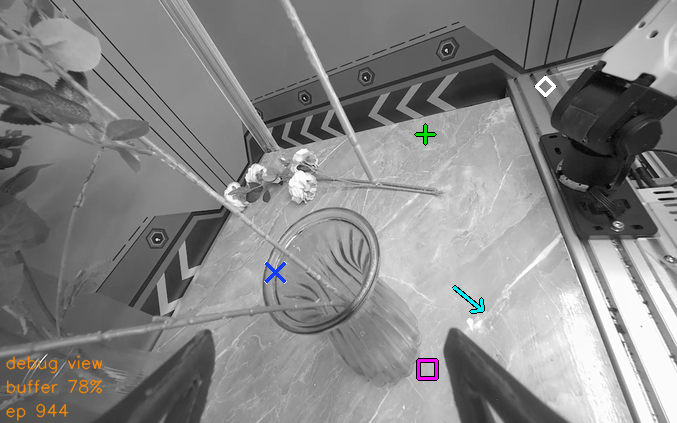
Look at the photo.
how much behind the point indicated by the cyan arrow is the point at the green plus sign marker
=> 0.253 metres
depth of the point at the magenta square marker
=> 0.297 metres
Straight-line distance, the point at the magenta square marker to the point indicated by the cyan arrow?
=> 0.102 metres
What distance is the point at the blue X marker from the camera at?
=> 0.207 metres
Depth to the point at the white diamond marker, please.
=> 0.504 metres
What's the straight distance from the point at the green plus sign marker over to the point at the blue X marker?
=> 0.500 metres
